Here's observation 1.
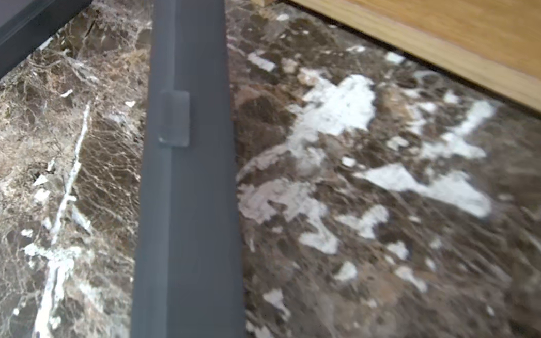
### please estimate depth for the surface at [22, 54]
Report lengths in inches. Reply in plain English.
The depth of the surface at [22, 54] is 8.7in.

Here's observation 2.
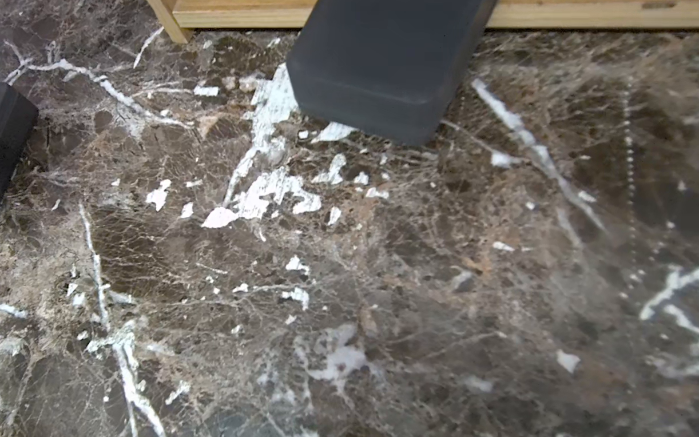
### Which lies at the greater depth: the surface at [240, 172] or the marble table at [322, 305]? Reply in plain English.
Of the surface at [240, 172] and the marble table at [322, 305], the camera is farther from the surface at [240, 172].

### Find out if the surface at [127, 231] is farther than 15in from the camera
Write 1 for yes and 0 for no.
0

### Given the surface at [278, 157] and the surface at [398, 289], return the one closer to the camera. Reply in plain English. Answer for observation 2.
Of the surface at [278, 157] and the surface at [398, 289], the one in front from the camera's view is the surface at [398, 289].

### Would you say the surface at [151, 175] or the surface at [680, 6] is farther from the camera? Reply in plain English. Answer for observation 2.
For the surface at [151, 175] versus the surface at [680, 6], the deeper object is the surface at [151, 175].

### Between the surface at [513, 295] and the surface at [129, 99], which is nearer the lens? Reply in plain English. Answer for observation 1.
Looking at the surface at [129, 99] and the surface at [513, 295], what sits nearer the lens is the surface at [513, 295].

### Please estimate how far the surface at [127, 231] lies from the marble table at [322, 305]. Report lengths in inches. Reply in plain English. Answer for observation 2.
The actual distance between the surface at [127, 231] and the marble table at [322, 305] is close to 5.1in.

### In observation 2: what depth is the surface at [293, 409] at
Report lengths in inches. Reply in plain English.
Judging by eye, the surface at [293, 409] is 6.5in from the camera.

